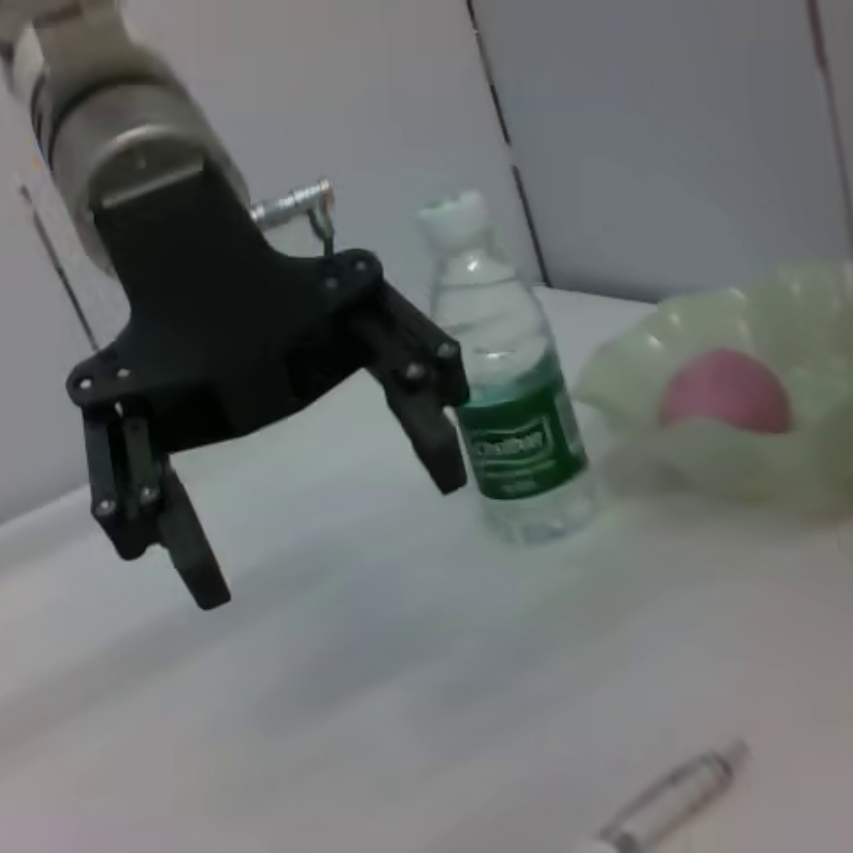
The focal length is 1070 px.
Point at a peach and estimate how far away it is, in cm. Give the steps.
Pixel: (720, 388)
Opposite edges: (669, 384), (786, 394)
Apparent size = sqrt((786 - 669)^2 + (394 - 384)^2) = 117 px
Physical size ≈ 5.8 cm
Depth = focal length * physical size / apparent size = 1070 * 5.8 / 117 = 53.0 cm
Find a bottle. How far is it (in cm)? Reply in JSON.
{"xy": [507, 400], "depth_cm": 51.9}
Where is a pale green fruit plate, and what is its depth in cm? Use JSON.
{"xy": [811, 329], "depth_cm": 62.6}
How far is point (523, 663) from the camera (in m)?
0.46
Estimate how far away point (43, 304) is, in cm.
85.6
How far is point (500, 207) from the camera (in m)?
0.98
